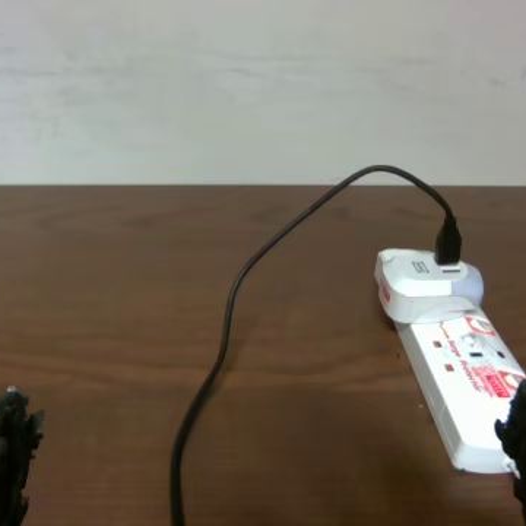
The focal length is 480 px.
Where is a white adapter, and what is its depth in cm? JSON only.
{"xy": [468, 370], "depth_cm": 29.8}
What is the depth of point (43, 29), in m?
0.523
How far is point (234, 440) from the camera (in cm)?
28.5
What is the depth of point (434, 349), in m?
0.316
